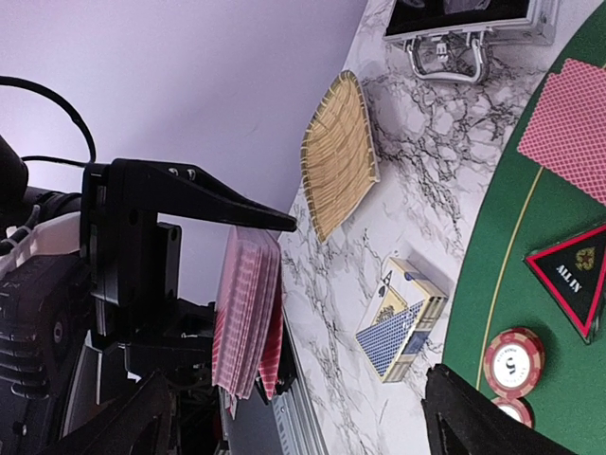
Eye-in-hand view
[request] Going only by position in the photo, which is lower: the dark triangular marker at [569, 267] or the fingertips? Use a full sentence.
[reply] In the photo, the fingertips appear lower than the dark triangular marker at [569, 267].
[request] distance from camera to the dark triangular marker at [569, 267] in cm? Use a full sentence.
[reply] The distance between the lens and the dark triangular marker at [569, 267] is 13.1 cm.
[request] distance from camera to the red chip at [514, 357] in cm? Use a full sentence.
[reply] The distance between the lens and the red chip at [514, 357] is 14.9 cm.
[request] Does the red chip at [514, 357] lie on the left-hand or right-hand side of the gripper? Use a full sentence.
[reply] Compared with the jaws, the red chip at [514, 357] is off to the right.
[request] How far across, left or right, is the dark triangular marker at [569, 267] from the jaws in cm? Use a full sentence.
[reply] Seen from the wrist camera, the dark triangular marker at [569, 267] is offset from the fingertips by 14.7 cm right.
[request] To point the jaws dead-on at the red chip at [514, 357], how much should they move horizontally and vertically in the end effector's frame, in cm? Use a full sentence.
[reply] The alignment correction needed for the red chip at [514, 357] in the end effector's frame is 12.6 cm right and 4.6 cm down.
